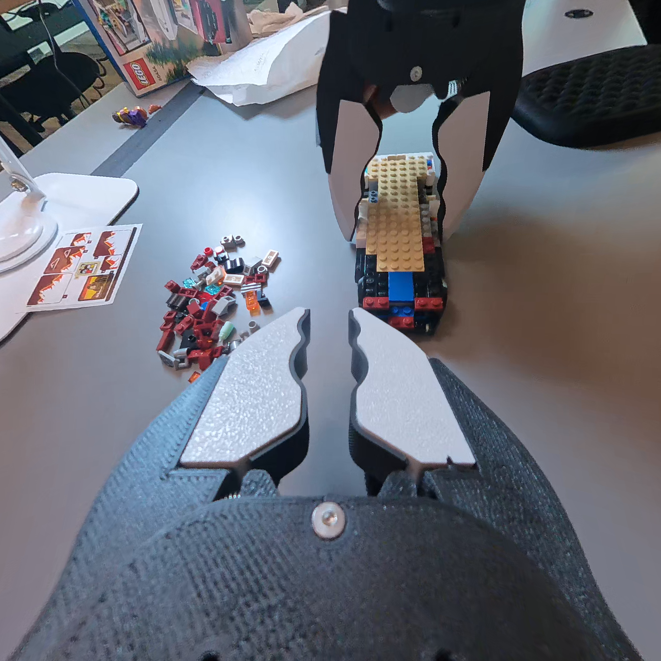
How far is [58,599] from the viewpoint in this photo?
43 mm

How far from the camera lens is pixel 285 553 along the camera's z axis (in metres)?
0.046

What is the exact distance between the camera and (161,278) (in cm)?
24.0

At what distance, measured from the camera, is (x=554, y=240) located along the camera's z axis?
21.2cm

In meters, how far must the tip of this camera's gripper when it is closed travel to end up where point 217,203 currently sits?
0.217

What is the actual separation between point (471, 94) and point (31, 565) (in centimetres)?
34.3

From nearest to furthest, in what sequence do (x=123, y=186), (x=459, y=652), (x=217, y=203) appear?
(x=459, y=652) → (x=217, y=203) → (x=123, y=186)

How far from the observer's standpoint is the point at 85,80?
1.497 metres

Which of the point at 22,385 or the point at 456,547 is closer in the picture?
the point at 456,547

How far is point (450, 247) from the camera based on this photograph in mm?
221

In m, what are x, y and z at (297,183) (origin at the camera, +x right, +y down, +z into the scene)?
(-0.034, -0.151, 0.284)

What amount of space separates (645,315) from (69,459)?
37.2cm

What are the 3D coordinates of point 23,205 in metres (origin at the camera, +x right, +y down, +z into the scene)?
(-0.339, -0.138, 0.307)

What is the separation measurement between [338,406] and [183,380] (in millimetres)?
109

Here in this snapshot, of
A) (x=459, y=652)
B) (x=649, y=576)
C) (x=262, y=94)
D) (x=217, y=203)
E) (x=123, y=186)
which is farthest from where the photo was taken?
(x=262, y=94)

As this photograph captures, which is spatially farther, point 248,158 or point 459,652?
point 248,158

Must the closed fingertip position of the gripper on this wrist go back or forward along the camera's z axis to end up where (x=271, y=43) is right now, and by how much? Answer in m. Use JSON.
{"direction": "forward", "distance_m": 0.203}

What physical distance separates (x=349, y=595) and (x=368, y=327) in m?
0.081

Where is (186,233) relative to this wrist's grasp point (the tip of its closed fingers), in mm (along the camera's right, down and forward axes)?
(-137, -84, 122)

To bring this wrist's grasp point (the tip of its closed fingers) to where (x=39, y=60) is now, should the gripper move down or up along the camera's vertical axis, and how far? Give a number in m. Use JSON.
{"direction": "up", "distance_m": 1.475}

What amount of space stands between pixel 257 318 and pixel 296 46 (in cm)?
36.5

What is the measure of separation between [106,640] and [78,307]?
275mm

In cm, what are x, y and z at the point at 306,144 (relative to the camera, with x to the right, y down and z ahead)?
(-2.7, -21.3, 31.7)

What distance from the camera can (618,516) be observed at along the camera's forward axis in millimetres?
130

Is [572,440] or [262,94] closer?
[572,440]

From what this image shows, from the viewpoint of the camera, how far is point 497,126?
156 millimetres

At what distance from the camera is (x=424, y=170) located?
0.237 metres
